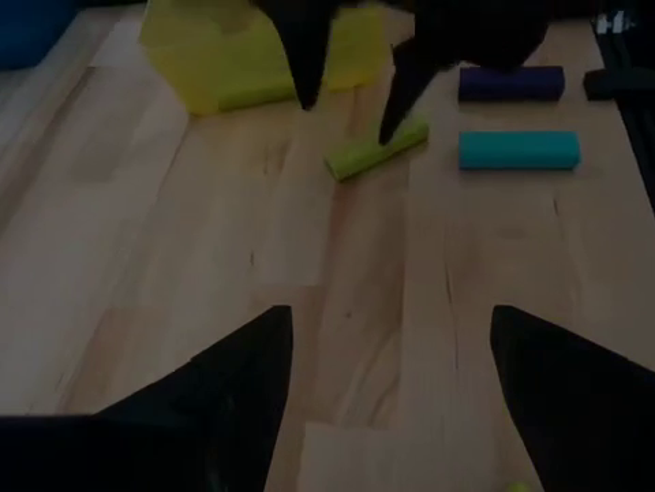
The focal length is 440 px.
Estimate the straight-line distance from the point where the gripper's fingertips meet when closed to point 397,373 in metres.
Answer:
0.131

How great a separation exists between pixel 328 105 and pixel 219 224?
13.5cm

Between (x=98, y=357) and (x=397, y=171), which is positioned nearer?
(x=98, y=357)

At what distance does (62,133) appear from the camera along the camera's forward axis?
400 millimetres

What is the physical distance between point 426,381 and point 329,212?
12.8 cm

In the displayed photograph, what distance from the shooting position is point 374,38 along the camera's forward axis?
0.337 meters

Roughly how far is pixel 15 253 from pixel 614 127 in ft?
1.428

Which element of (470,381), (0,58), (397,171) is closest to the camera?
(470,381)

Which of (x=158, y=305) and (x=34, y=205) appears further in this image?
(x=34, y=205)

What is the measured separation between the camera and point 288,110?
14.45 inches

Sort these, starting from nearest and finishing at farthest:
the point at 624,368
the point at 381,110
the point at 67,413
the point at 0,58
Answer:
the point at 624,368 < the point at 67,413 < the point at 381,110 < the point at 0,58

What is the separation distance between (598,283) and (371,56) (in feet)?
0.769

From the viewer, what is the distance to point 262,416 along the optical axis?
3.28 inches

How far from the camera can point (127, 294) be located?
0.288 m

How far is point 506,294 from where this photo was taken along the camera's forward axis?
0.799 feet

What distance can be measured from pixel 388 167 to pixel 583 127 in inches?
5.62

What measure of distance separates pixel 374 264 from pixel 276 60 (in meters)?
0.189

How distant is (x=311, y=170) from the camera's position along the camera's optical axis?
0.324 meters

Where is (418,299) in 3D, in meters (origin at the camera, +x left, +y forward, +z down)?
(-0.052, 0.251, 0.031)

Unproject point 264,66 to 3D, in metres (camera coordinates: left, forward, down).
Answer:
(0.050, 0.352, -0.142)

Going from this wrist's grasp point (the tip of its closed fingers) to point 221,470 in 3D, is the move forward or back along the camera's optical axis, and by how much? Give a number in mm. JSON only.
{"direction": "back", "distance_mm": 43}

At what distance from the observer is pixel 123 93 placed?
41.9 cm

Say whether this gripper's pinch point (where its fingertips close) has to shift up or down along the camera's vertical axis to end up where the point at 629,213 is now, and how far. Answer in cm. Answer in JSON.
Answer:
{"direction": "up", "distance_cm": 4.0}

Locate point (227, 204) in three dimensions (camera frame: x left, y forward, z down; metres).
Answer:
(0.070, 0.318, -0.029)

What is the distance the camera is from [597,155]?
28.9 centimetres

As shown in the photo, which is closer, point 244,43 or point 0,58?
point 244,43

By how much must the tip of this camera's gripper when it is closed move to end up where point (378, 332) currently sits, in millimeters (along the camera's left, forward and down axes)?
(-12, 135, 28)
